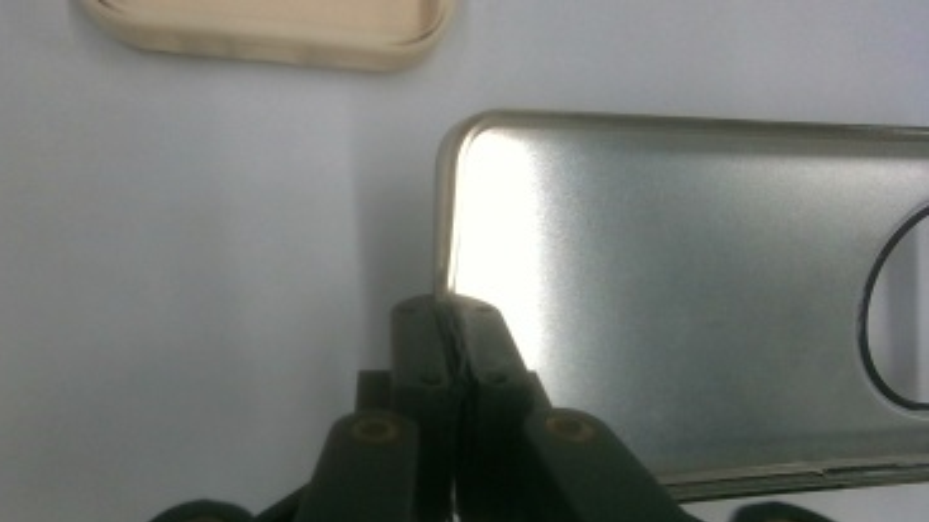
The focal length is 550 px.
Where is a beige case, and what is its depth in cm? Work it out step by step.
Pixel: (360, 34)
Opposite edges: (117, 35), (439, 35)
Size in the image = 439 − 117 = 322 px
Real size ≈ 7.1 cm
Distance = focal length × real size / size in the image = 550 × 7.1 / 322 = 12.1 cm
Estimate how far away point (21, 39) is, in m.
0.118
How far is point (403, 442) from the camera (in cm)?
6.6
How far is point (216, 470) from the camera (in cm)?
13.0
